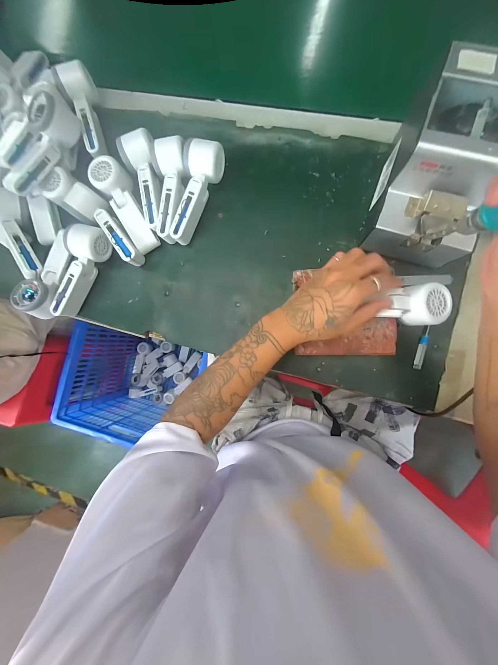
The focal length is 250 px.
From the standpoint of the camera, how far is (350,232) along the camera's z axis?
16.22 inches

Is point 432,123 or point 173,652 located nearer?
point 173,652

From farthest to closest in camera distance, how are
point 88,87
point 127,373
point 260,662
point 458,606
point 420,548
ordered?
point 127,373
point 88,87
point 420,548
point 458,606
point 260,662

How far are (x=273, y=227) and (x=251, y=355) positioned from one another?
238mm

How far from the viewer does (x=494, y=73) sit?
259 millimetres

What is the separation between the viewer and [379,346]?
358 mm

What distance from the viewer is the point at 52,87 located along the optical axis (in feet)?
1.38

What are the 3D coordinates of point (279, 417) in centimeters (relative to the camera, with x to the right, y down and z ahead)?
(6.8, 18.7, 54.6)

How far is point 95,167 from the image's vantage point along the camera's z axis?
1.362ft

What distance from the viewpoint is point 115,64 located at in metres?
0.80

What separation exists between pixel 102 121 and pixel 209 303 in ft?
1.33

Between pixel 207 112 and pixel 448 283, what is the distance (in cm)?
50.7

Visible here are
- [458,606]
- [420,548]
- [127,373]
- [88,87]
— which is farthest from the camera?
[127,373]

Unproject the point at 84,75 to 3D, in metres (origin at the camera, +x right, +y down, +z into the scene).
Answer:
(-0.293, -0.459, 0.441)

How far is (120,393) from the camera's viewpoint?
1.15 m

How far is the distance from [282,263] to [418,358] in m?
0.26

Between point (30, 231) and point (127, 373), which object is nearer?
point (30, 231)

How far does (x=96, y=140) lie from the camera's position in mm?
439

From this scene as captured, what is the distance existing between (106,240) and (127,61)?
821 millimetres

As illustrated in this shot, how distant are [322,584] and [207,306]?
0.37 meters

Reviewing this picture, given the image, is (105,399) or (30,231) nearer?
(30,231)

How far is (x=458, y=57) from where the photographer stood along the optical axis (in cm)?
26.0

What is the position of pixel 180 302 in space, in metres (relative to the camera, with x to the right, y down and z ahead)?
(-0.124, -0.055, 0.447)
